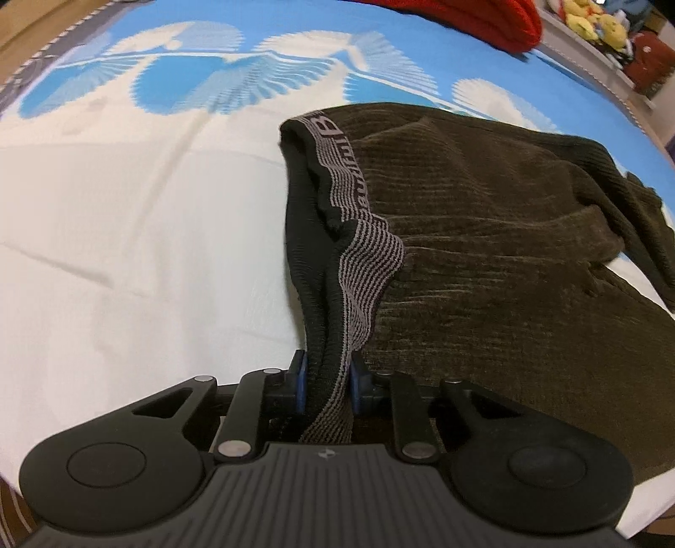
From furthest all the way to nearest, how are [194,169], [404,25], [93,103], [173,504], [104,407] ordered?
[404,25] > [93,103] > [194,169] > [104,407] > [173,504]

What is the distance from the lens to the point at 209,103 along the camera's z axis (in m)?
0.286

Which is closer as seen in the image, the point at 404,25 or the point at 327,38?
the point at 327,38

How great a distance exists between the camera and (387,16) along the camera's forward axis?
1.624 ft

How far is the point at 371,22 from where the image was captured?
18.11 inches

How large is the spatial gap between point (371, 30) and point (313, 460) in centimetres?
63.6

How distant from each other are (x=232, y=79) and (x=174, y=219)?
0.214m

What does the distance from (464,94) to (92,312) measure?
0.527 meters

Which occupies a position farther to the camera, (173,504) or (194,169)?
(194,169)

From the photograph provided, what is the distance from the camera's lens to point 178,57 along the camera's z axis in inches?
13.12

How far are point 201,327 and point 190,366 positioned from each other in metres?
0.027

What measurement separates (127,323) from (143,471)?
174 mm

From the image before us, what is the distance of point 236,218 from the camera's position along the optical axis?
0.232m

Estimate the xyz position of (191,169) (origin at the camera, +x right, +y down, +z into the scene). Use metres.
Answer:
(-0.121, -0.098, 0.246)

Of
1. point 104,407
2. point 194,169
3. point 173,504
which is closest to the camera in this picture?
point 173,504

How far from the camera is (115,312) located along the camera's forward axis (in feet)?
0.615

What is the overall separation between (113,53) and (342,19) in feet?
1.425

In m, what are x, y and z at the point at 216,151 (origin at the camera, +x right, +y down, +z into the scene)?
(-0.103, -0.119, 0.258)

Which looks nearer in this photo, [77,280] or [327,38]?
[77,280]

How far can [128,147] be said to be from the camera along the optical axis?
250 millimetres

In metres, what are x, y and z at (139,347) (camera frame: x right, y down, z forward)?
(-0.129, 0.045, 0.181)

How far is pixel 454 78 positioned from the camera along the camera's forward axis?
401mm

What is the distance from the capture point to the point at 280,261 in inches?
8.81
